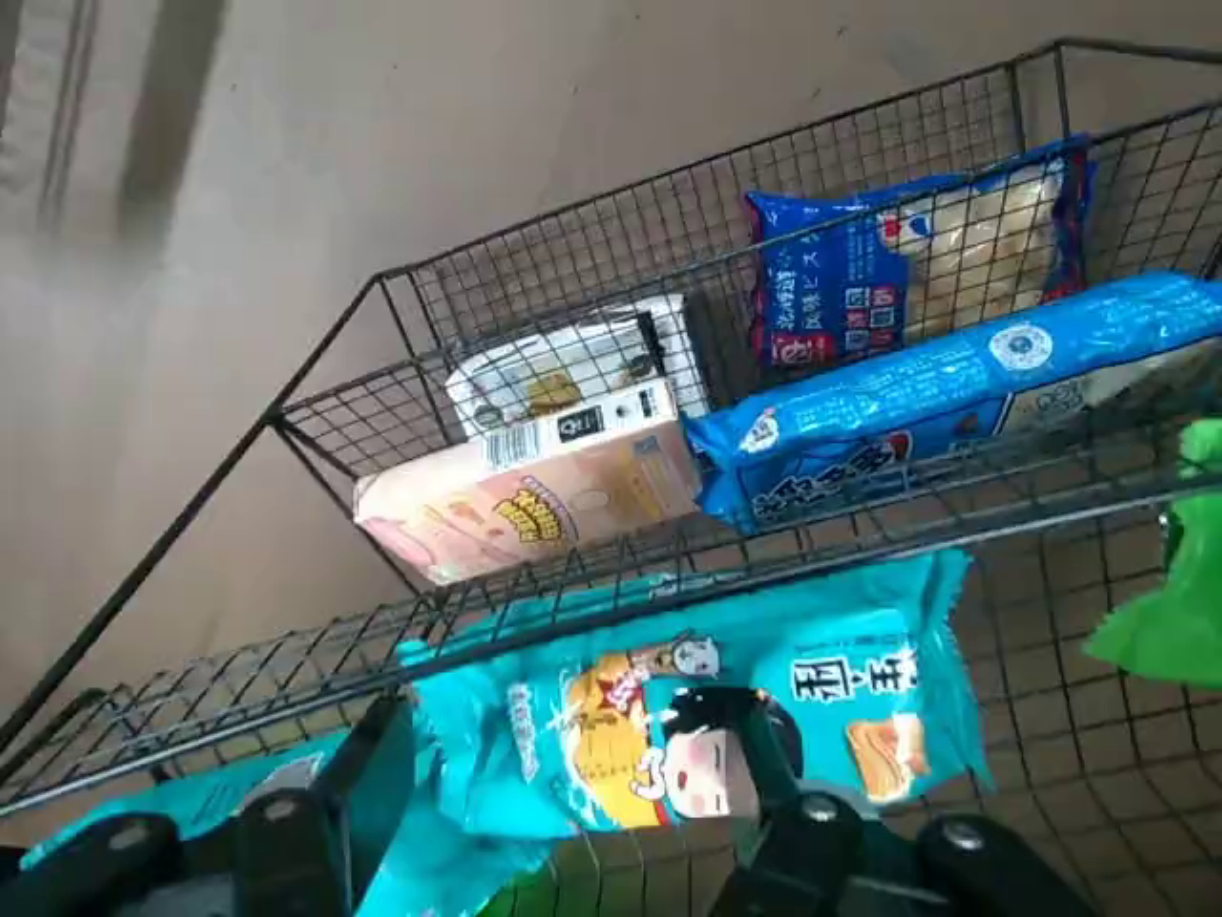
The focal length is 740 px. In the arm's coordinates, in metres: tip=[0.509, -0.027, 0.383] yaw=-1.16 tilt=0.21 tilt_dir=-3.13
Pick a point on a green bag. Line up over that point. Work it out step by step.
Green bag: at (1175, 614)
Where the gripper would land: (573, 720)
Error right in the picture ≈ 0.117 m
Error up in the picture ≈ 0.028 m
Picture right, in the arm's axes = (cos(yaw), sin(yaw)) = (cos(-1.16), sin(-1.16)) = (0.399, -0.917)
Picture up, in the arm's axes = (-sin(yaw), cos(yaw)) = (0.917, 0.399)
Move = error right × picture right + error up × picture up = 0.117 × (0.399, -0.917) + 0.028 × (0.917, 0.399) = (0.072, -0.096) m
Goal = tip + move = (0.509, -0.027) + (0.072, -0.096) = (0.581, -0.123) m
Length of the move = √(0.072² + (-0.096)²) = 0.120 m
Lined up before moving (within 0.02 m)? 0.120 ≥ 0.02, so no
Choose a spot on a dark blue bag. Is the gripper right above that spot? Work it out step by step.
Dark blue bag: at (841, 279)
Where the gripper would land: (573, 720)
Error right in the picture ≈ 0.113 m
Error up in the picture ≈ 0.069 m
Picture right, in the arm's axes = (cos(yaw), sin(yaw)) = (cos(-1.16), sin(-1.16)) = (0.399, -0.917)
Picture up, in the arm's axes = (-sin(yaw), cos(yaw)) = (0.917, 0.399)
Move = error right × picture right + error up × picture up = 0.113 × (0.399, -0.917) + 0.069 × (0.917, 0.399) = (0.108, -0.076) m
Goal = tip + move = (0.509, -0.027) + (0.108, -0.076) = (0.617, -0.103) m
Length of the move = √(0.108² + (-0.076)²) = 0.132 m
Lined up (within 0.02 m)? 0.132 ≥ 0.02, so no
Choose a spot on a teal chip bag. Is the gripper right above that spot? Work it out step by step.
Teal chip bag: at (669, 738)
Where the gripper would land: (573, 720)
Error right in the picture ≈ 0.021 m
Error up in the picture ≈ -0.002 m
Picture right, in the arm's axes = (cos(yaw), sin(yaw)) = (cos(-1.16), sin(-1.16)) = (0.399, -0.917)
Picture up, in the arm's axes = (-sin(yaw), cos(yaw)) = (0.917, 0.399)
Move = error right × picture right + error up × picture up = 0.021 × (0.399, -0.917) + (-0.002) × (0.917, 0.399) = (0.007, -0.020) m
Goal = tip + move = (0.509, -0.027) + (0.007, -0.020) = (0.516, -0.047) m
Length of the move = √(0.007² + (-0.020)²) = 0.021 m
Lined up (within 0.02 m)? 0.021 ≥ 0.02, so no
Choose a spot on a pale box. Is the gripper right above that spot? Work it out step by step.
Pale box: at (537, 488)
Where the gripper would land: (573, 720)
Error right in the picture ≈ -0.041 m
Error up in the picture ≈ -0.014 m (as if seen from straight overhead; perspective puts the point's pixel above the landing spot)
Picture right, in the arm's axes = (cos(yaw), sin(yaw)) = (cos(-1.16), sin(-1.16)) = (0.399, -0.917)
Picture up, in the arm's axes = (-sin(yaw), cos(yaw)) = (0.917, 0.399)
Move = error right × picture right + error up × picture up = -0.041 × (0.399, -0.917) + (-0.014) × (0.917, 0.399) = (-0.029, 0.032) m
Goal = tip + move = (0.509, -0.027) + (-0.029, 0.032) = (0.480, 0.005) m
Length of the move = √((-0.029)² + 0.032²) = 0.043 m
Lined up (within 0.02 m)? 0.043 ≥ 0.02, so no
